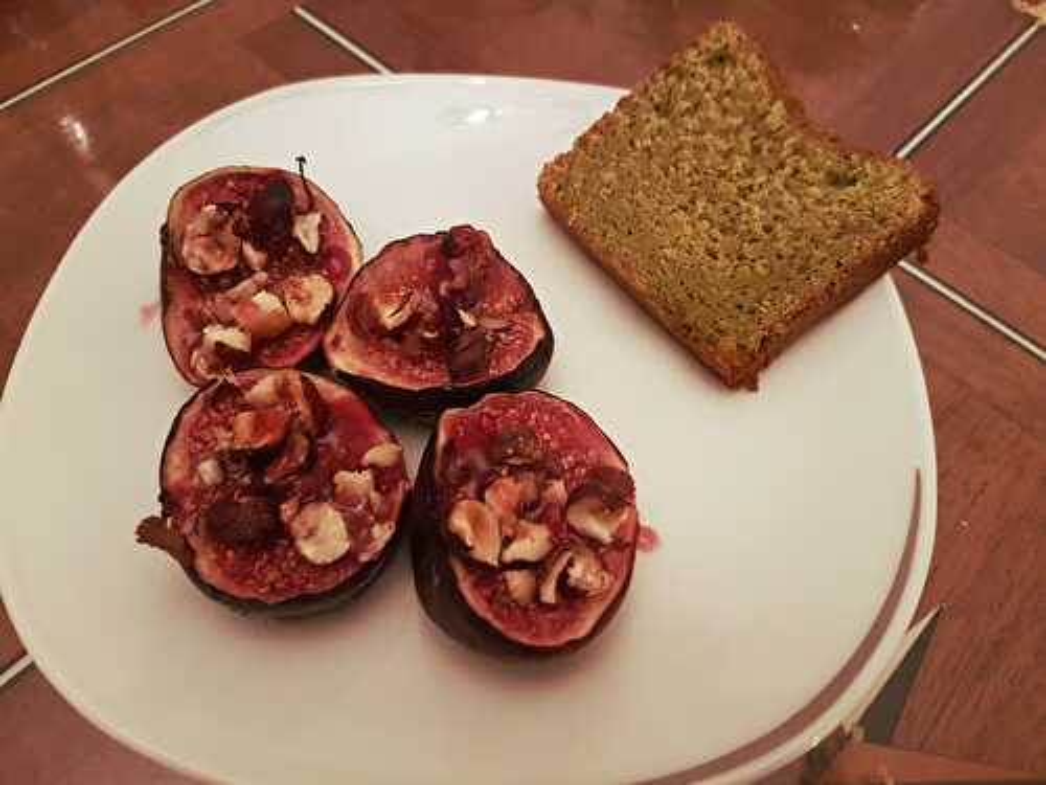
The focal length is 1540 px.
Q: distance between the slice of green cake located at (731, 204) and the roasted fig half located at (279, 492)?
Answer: 13.3 centimetres
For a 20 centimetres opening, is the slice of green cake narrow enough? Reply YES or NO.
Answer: YES
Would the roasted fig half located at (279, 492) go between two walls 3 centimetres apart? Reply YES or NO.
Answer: NO
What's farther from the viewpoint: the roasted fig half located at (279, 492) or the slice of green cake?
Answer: The slice of green cake
